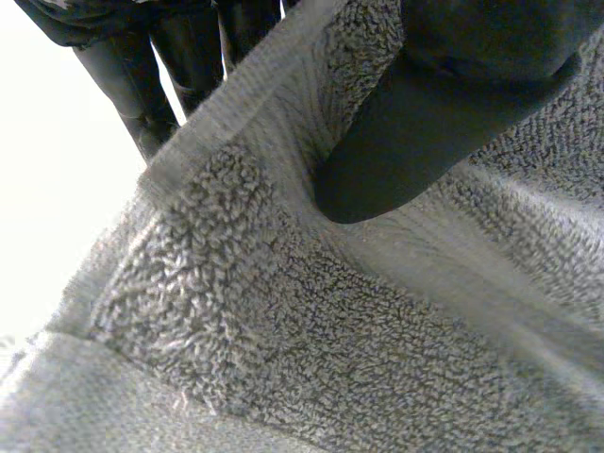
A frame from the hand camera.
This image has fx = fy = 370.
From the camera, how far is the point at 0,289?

approx. 58.0 cm

